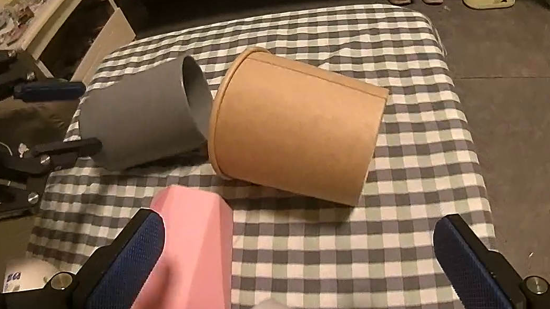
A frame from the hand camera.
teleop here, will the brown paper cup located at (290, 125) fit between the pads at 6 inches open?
yes
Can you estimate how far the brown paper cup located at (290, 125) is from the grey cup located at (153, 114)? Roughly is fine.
4 inches
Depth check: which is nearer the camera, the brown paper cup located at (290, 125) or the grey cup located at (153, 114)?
the brown paper cup
